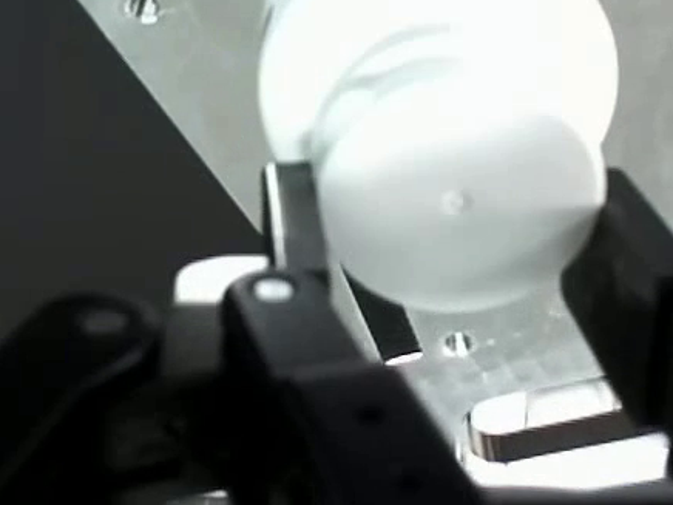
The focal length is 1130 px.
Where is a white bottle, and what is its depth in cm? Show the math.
Location: (436, 47)
Opposite edges: (266, 32), (612, 32)
Apparent span = 612 - 266 = 346 px
Actual span ~ 5.1 cm
Depth = focal length * actual span / apparent span = 1130 * 5.1 / 346 = 16.7 cm
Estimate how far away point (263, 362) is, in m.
0.110
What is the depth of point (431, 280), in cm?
16.2
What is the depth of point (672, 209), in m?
0.289
